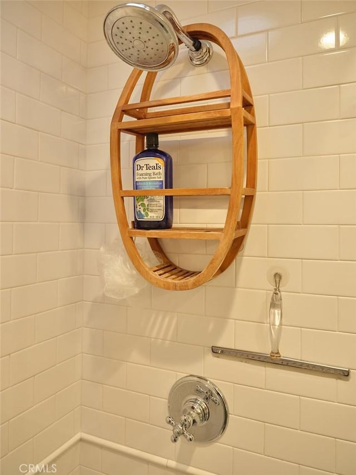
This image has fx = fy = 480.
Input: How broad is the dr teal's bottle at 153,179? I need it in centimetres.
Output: Maybe 8.5 cm.
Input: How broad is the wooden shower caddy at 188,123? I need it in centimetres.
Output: Maybe 31.7 cm.
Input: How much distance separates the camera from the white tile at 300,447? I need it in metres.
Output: Approximately 1.064 m.
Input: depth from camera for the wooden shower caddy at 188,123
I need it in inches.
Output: 41.9 in, roughly.
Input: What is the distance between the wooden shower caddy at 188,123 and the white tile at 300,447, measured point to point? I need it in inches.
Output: roughly 29.9 in
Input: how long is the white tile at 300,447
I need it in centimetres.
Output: It measures roughly 16.0 cm.
